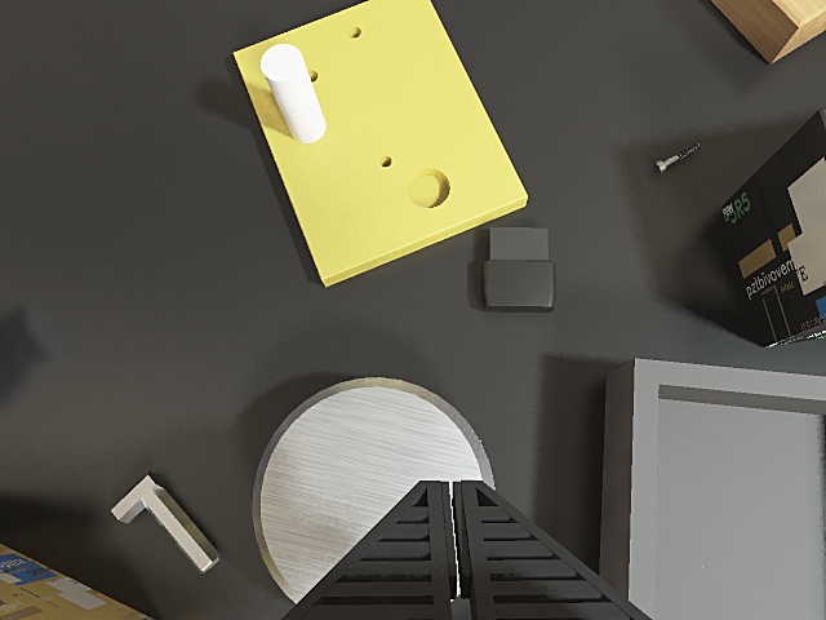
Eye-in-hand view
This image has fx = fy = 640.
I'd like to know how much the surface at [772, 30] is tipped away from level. 90 degrees
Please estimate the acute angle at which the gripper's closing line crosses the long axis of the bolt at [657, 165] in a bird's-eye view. 29 degrees
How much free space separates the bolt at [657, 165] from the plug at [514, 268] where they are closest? 5.7 centimetres
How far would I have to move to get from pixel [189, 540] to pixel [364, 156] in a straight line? 17.0 centimetres
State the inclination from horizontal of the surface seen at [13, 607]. 90 degrees
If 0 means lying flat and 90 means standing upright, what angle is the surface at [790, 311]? 90 degrees
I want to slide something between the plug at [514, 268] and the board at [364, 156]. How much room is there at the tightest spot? 0.6 centimetres
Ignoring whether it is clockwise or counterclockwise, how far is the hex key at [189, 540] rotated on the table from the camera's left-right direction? 45 degrees
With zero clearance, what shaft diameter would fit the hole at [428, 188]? 1.9 centimetres
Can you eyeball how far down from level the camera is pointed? 75 degrees
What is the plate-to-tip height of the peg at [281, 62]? 4.6 centimetres
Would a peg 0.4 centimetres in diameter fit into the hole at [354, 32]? yes
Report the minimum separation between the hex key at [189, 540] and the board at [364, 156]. 10.2 centimetres
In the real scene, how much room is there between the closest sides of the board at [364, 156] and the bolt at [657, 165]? 5.8 centimetres
